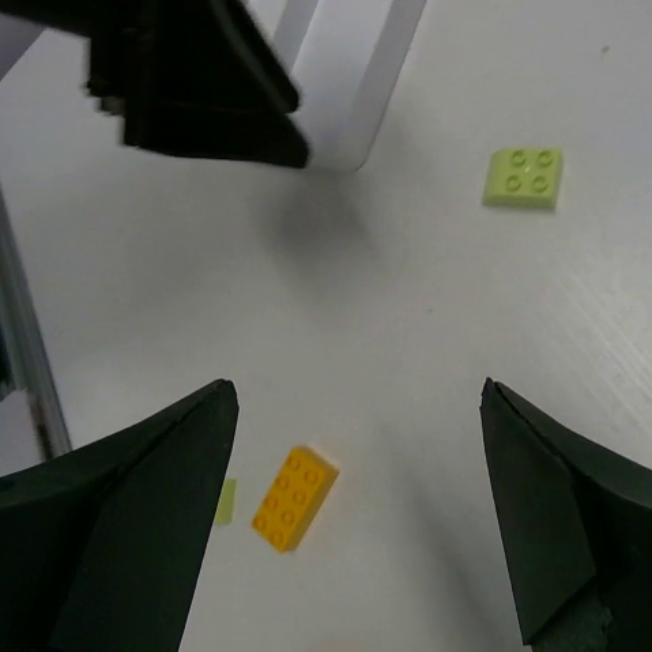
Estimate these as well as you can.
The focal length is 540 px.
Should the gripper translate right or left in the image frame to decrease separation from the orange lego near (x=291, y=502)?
left

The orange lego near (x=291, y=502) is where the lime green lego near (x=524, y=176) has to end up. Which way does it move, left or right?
left

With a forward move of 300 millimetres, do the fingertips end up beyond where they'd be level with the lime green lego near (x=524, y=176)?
yes

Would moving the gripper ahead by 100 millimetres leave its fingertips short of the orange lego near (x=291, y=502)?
no

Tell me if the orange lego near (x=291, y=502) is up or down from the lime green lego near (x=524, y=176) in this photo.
down

